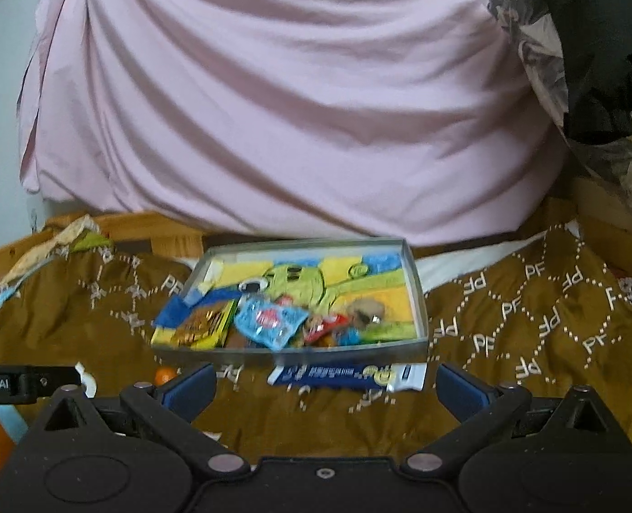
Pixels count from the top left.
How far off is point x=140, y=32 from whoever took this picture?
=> 51 cm
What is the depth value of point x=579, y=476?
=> 4 cm
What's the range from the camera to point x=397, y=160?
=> 57 cm
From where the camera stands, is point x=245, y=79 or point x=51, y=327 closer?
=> point x=51, y=327
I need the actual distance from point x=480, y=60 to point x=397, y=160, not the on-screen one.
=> 27 cm
